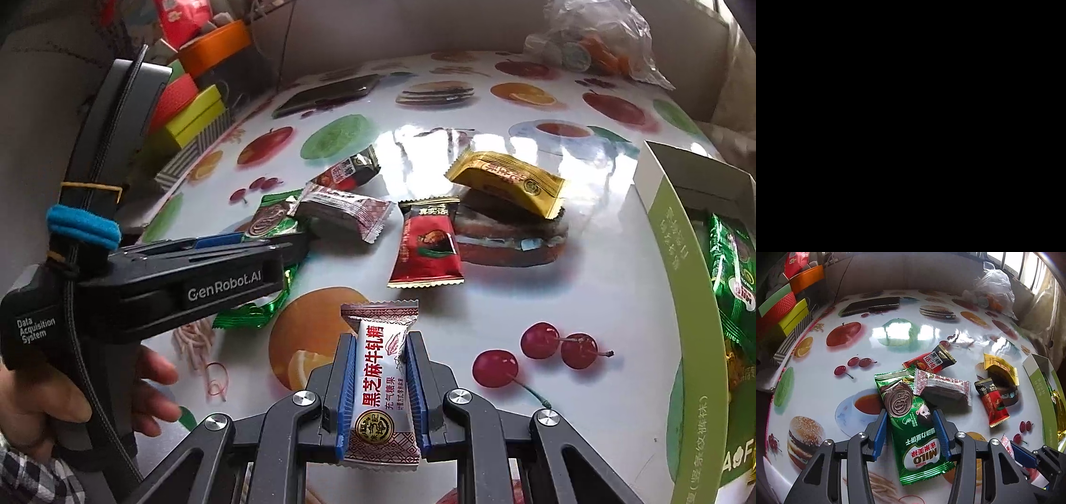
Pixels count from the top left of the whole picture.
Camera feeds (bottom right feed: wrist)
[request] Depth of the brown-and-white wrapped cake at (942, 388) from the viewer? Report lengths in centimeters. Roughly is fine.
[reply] 13 cm.
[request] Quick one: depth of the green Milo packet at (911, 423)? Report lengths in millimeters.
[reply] 108 mm.
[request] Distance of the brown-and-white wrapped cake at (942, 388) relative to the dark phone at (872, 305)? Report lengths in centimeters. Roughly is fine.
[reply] 28 cm.
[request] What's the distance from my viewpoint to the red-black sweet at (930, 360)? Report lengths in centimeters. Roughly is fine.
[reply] 15 cm.
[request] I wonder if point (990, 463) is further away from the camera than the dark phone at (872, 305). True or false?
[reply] False.
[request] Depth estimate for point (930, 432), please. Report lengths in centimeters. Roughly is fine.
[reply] 10 cm.
